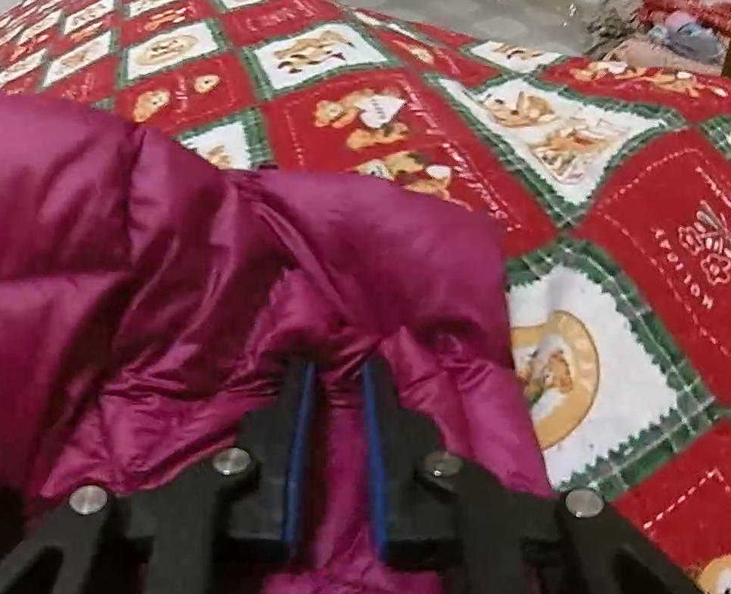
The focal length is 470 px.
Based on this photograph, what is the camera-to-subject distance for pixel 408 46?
11.21 inches

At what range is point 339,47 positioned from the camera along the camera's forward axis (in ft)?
0.898

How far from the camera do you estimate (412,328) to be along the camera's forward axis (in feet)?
0.406

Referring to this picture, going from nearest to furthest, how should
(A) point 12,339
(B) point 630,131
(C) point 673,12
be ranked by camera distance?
(A) point 12,339
(B) point 630,131
(C) point 673,12

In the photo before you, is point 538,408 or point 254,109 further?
point 254,109

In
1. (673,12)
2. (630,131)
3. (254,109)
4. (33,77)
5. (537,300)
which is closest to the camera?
(537,300)

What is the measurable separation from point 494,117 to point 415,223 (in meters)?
0.130

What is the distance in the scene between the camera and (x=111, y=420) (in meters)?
0.104

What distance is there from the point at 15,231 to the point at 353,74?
8.26 inches

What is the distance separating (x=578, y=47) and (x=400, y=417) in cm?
177.6

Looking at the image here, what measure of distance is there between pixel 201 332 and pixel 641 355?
0.118m

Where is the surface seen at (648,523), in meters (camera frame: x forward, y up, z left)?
(0.087, -0.055, -0.068)

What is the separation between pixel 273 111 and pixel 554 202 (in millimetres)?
155

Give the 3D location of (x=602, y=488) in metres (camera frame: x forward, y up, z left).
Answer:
(0.095, -0.047, -0.057)

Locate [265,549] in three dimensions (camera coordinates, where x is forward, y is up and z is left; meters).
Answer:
(0.065, -0.040, 0.015)

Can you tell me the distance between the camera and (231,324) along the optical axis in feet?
0.378

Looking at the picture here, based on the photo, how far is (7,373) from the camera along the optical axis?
0.091 metres

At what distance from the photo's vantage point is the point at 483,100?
23.5cm

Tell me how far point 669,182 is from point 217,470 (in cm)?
17.2

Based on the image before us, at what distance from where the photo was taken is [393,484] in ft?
0.251

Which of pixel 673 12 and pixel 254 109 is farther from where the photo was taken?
pixel 673 12

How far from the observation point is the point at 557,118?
21.0 centimetres

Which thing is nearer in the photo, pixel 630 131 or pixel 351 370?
pixel 351 370
